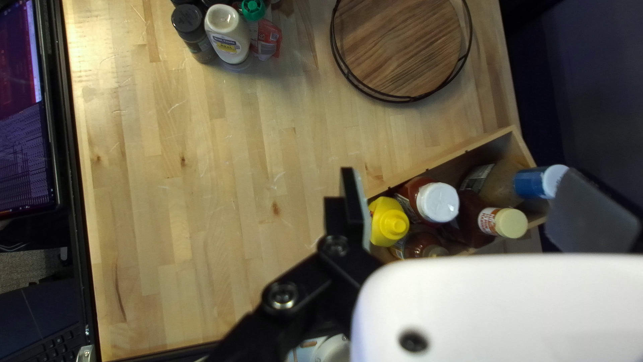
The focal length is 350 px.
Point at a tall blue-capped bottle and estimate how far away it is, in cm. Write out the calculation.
Location: (529, 182)
Edges: (540, 167), (544, 199)
Size in pixels = sqrt((544 - 540)^2 + (199 - 167)^2) = 32 px
Real size: about 4.0 cm
Depth = focal length * real size / size in pixels = 350 * 4.0 / 32 = 43.8 cm
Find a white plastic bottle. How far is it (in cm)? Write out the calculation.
Location: (227, 34)
Edges: (210, 41), (246, 25)
Size in pixels = sqrt((246 - 210)^2 + (41 - 25)^2) = 39 px
Real size: about 5.8 cm
Depth = focal length * real size / size in pixels = 350 * 5.8 / 39 = 52.1 cm
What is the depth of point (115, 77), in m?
0.586
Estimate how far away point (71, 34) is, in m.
0.584
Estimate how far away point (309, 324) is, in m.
0.111
